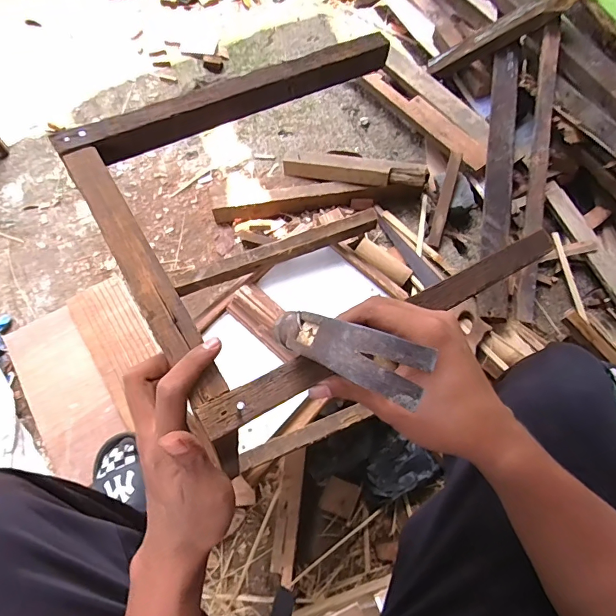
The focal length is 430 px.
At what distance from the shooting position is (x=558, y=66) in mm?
966

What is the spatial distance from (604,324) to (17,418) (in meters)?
1.252

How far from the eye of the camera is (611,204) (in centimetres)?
99.9

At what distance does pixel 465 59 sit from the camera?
3.715 feet

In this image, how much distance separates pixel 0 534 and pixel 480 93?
1291mm

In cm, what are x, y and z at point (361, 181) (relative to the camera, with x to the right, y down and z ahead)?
(13.0, -30.5, 102.8)

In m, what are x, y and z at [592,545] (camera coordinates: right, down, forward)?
(0.184, 0.154, 0.275)

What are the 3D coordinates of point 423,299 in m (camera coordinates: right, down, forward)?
(0.095, -0.007, 0.350)

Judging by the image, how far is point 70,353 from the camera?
915mm

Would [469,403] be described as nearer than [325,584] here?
Yes

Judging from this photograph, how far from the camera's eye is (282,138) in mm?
1189

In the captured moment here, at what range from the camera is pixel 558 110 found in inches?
37.84

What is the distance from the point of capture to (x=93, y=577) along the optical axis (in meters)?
0.355

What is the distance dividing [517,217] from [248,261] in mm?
736

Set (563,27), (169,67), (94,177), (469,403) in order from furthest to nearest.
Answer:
(169,67), (563,27), (94,177), (469,403)

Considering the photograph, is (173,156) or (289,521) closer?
(289,521)

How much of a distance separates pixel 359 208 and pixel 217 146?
0.438 m

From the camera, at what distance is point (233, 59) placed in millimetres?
1357

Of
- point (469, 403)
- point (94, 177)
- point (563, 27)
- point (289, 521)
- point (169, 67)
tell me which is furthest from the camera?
point (169, 67)

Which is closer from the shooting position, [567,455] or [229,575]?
[567,455]

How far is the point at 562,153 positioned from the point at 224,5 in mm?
1204

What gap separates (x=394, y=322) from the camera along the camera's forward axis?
28.2cm

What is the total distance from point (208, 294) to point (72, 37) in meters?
1.075
